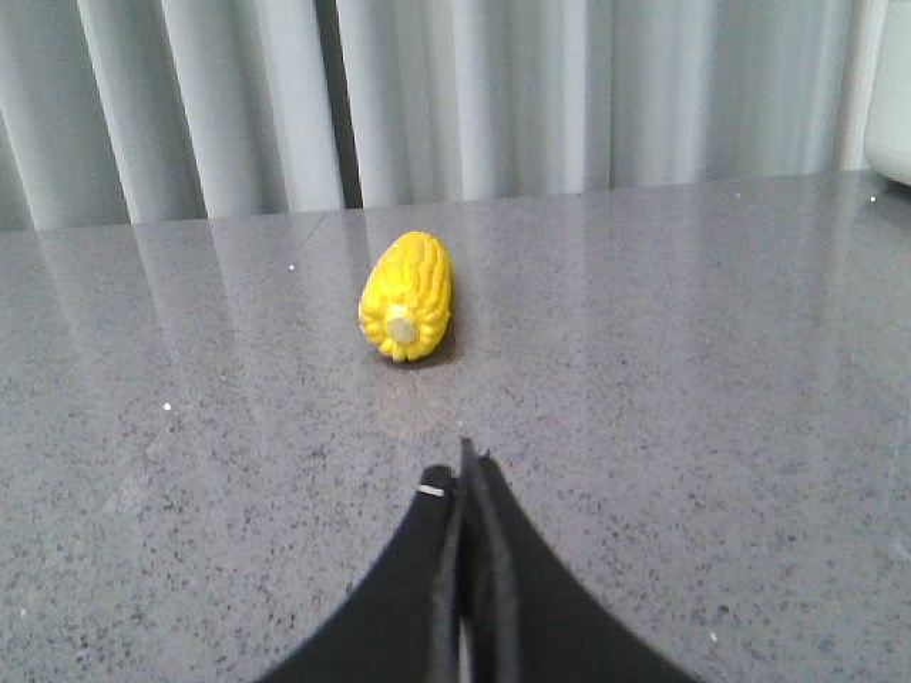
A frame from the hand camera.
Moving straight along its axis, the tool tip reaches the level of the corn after 0.26m.
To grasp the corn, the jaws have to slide left.
